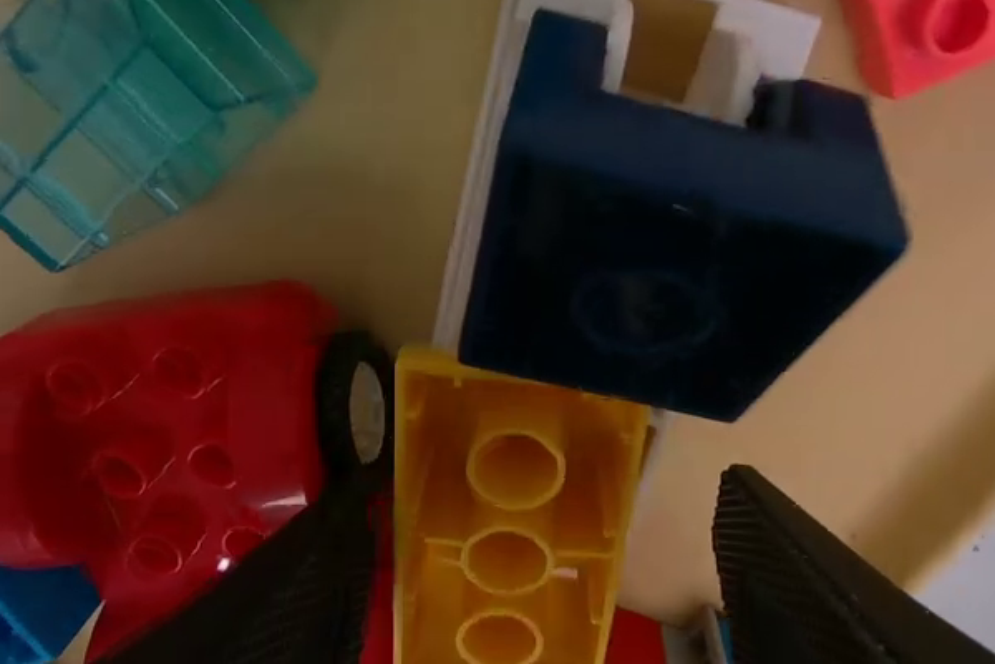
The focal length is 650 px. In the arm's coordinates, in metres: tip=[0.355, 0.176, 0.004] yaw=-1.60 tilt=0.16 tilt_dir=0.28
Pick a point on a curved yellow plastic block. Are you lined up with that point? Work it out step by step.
Curved yellow plastic block: pixel (514, 468)
Going straight down, the gripper lands at: (548, 507)
Error right in the image ≈ -0.004 m
Error up in the image ≈ 0.010 m
Image right, in the arm's axes = (cos(yaw), sin(yaw)) = (cos(-1.60), sin(-1.60)) = (-0.029, -1.000)
Image up, in the arm's axes = (-sin(yaw), cos(yaw)) = (1.000, -0.029)
Move = error right × image right + error up × image up = -0.004 × (-0.029, -1.000) + 0.010 × (1.000, -0.029) = (0.010, 0.004) m
New position = tip + move = (0.355, 0.176) + (0.010, 0.004) = (0.365, 0.180) m
Distance to move = √(0.010² + 0.004²) = 0.011 m
Lined up (within 0.02 m)? 0.011 < 0.02, so yes
